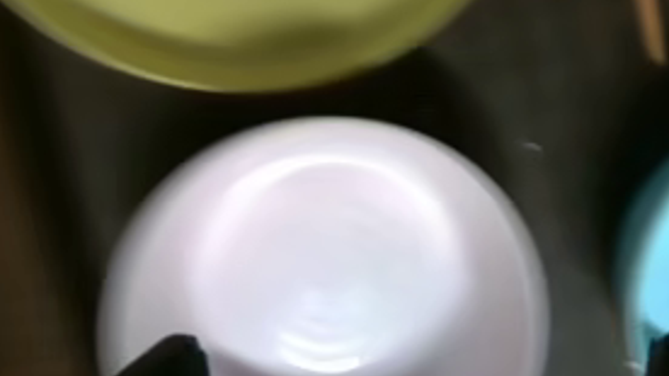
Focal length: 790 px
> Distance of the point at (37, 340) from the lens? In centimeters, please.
27.3 cm
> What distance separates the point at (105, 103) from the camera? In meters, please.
0.260 m
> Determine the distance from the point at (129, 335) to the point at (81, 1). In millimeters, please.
101 mm
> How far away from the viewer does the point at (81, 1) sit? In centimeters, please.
24.6 cm
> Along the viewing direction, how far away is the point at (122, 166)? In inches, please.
10.4 in
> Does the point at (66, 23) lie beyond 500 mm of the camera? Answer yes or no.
no
